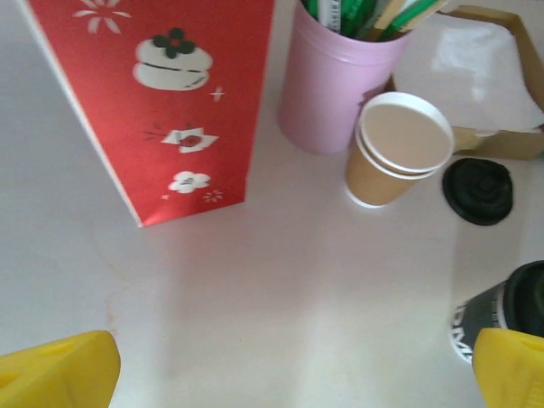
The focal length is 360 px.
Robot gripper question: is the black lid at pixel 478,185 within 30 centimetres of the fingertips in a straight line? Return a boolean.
false

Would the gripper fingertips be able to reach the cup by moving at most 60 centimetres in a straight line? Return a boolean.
true

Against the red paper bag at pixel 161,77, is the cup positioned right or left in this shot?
right

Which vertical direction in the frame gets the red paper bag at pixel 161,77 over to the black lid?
down

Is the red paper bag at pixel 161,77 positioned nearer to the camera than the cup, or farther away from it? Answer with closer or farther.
closer

